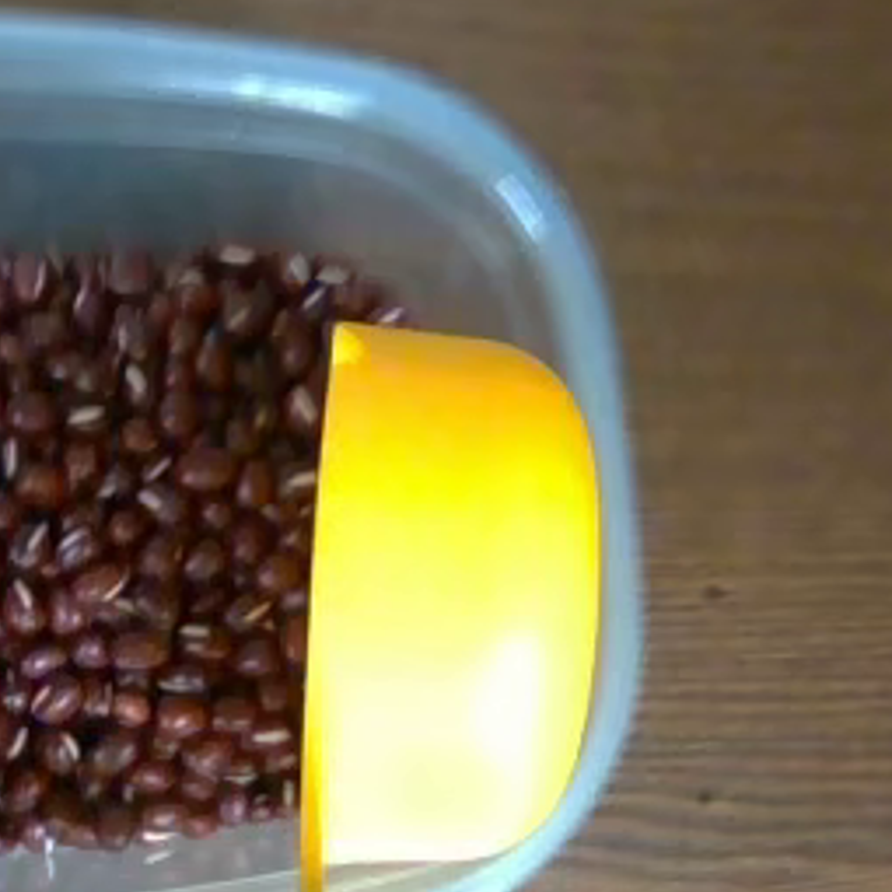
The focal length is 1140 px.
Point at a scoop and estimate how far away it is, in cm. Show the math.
Position in the image: (456, 526)
Edges: (442, 857), (466, 340)
Span in the image = √((466 - 442)² + (857 - 340)²) = 518 px
Physical span ≈ 5.1 cm
Distance from the camera = focal length × physical span / span in the image = 1140 × 5.1 / 518 = 11.2 cm
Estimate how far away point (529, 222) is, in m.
0.154
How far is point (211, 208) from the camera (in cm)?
16.6
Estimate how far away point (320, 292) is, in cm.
17.7
